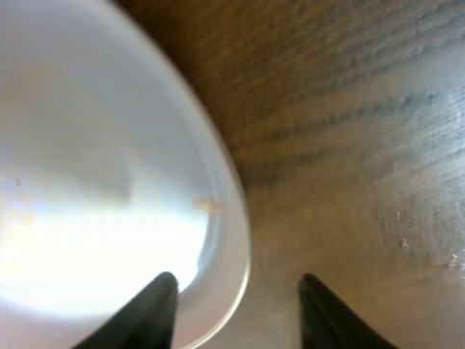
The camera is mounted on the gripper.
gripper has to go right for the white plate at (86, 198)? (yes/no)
No

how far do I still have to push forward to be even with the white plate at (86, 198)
1.2 inches

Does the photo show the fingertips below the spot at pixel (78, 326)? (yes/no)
No

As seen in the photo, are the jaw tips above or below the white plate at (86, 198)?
Below

